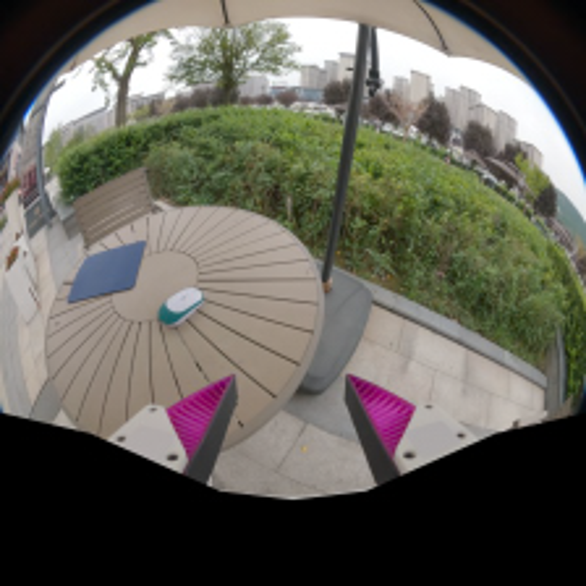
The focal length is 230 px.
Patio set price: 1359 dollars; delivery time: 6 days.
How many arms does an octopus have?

An octopus has eight arms.

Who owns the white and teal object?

I can't tell from the photo who owns it.

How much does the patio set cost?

The patio set costs 1359 dollars.

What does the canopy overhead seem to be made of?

Beige fabric

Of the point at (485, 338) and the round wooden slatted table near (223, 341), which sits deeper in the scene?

the point at (485, 338)

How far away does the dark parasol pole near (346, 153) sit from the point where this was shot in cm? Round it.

76 centimeters

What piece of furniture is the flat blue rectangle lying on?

Table

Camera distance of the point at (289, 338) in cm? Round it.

41 centimeters

